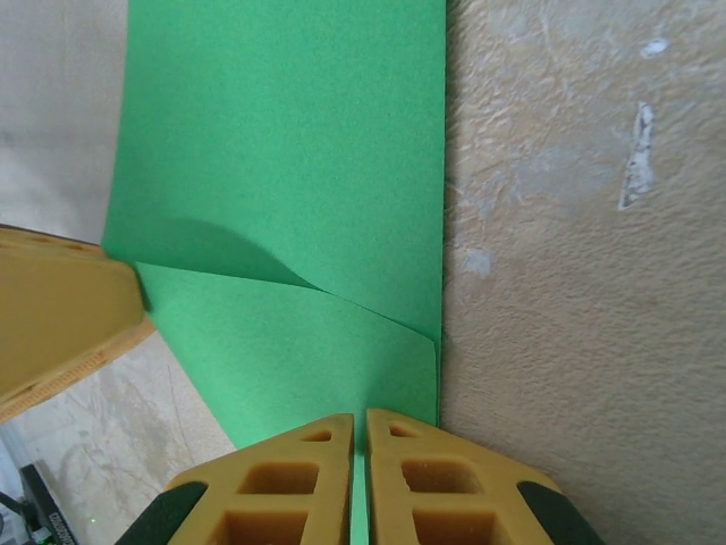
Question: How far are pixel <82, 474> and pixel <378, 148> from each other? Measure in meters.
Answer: Somewhere around 0.322 m.

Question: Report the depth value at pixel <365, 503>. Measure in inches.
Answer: Around 3.7 in.

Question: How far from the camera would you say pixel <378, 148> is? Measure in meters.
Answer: About 0.075 m.

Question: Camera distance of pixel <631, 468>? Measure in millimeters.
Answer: Roughly 62 mm.

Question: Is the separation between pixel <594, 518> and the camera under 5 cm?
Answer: No

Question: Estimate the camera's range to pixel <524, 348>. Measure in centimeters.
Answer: Depth: 6.8 cm.

